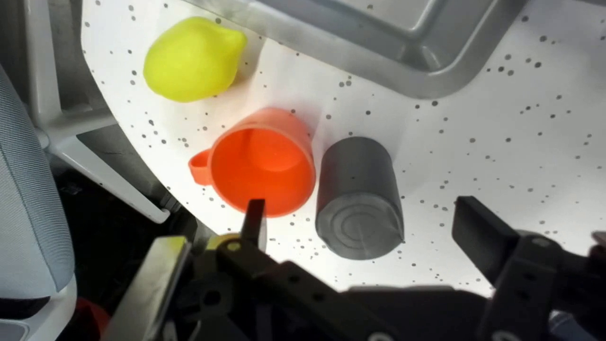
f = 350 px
1. Tearing strips off a print of this image starting at its top, which of the yellow lemon or the grey cup near (357, 189) is torn away first?
the yellow lemon
2. If something is placed just left of the grey cup near (357, 189) in the picture, is it on the side of the grey cup near (357, 189) that faces the yellow lemon?
yes
3. If objects in the photo were listed from top to bottom, which of the orange cup near (262, 163) or the yellow lemon would come earlier?
the yellow lemon
4. Would swinging the camera right bring the yellow lemon closer to the middle of the image?
no
5. Sweeping a vertical line from the image's left edge toward its right, would it reach the grey cup near (357, 189) before the orange cup near (262, 163)?
no
